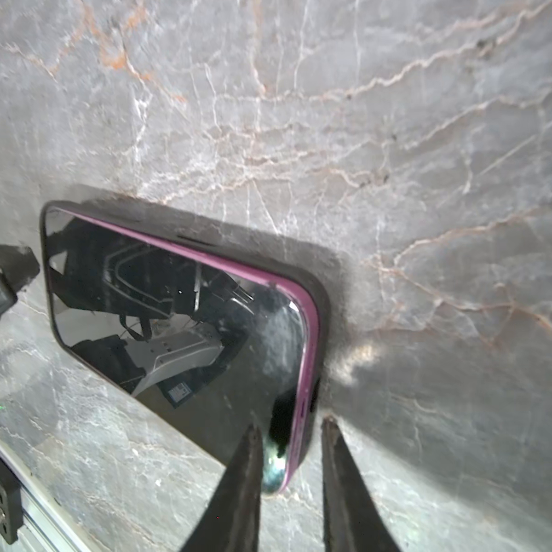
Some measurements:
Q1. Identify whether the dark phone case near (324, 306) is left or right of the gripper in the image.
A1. Easy: right.

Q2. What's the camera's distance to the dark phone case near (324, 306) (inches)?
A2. That's 3.8 inches.

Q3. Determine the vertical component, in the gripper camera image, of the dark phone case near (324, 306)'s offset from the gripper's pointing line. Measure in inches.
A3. Roughly 1.3 inches up.

